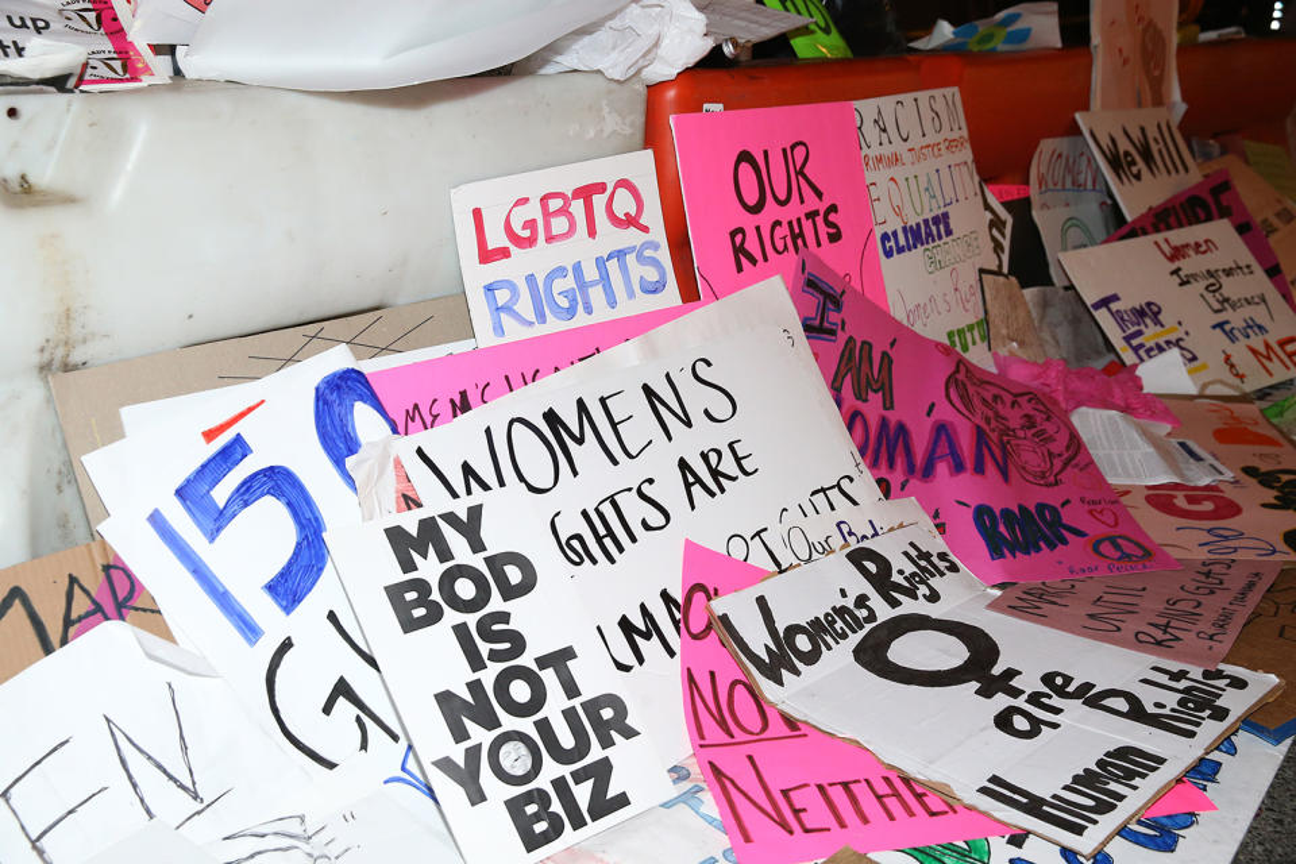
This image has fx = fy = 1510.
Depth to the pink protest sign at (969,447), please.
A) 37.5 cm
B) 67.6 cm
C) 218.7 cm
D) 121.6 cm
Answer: C
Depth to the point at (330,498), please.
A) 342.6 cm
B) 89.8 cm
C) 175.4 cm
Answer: C
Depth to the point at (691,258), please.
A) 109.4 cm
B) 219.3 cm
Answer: B
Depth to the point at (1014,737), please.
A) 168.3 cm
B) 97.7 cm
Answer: A
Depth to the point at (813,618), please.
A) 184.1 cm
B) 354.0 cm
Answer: A
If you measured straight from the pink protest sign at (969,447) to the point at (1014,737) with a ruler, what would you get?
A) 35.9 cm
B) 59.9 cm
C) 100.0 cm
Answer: B
